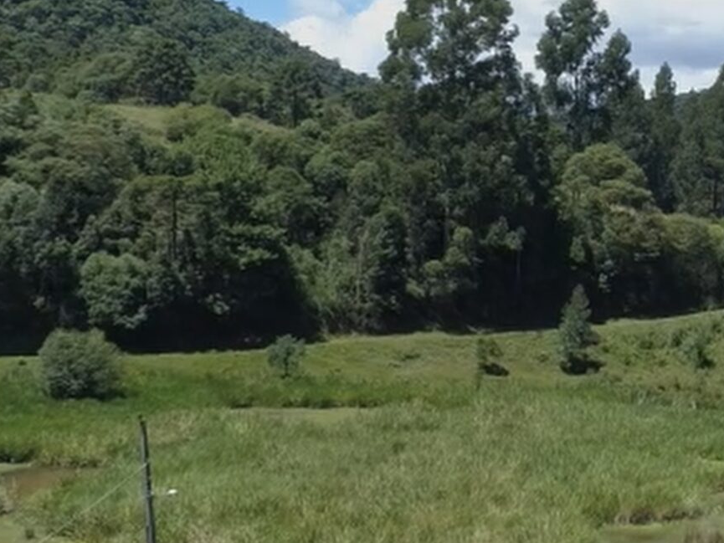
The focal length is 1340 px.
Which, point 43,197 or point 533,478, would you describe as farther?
point 43,197

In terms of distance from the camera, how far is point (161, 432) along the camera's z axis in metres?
48.0

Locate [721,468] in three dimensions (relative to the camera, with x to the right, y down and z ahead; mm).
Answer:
(11702, 6392, 42869)

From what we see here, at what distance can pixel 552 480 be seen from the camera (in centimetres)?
3958

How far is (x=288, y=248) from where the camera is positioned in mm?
71550

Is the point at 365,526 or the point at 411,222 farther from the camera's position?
the point at 411,222

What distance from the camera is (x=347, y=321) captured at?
7043 centimetres

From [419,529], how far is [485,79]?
148 ft

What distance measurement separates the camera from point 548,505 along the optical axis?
121 feet

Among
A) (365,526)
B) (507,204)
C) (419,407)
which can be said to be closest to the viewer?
(365,526)

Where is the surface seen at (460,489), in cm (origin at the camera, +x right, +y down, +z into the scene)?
(284, 625, 3814)

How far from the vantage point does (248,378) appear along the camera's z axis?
5811cm

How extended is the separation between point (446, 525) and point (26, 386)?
25.2 m

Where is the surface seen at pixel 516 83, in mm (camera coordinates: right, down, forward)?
(8753, -10635, 75627)

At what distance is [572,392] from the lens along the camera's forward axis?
58.2m

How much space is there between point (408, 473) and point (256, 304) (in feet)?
97.9

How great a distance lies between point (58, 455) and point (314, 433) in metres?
8.73

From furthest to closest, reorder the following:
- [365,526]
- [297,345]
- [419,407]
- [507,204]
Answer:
[507,204] → [297,345] → [419,407] → [365,526]

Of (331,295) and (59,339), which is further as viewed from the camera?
(331,295)

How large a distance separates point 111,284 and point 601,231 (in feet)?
95.9

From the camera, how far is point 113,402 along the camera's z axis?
5381cm

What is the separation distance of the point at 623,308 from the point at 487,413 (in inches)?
1201

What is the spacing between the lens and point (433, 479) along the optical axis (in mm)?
39064
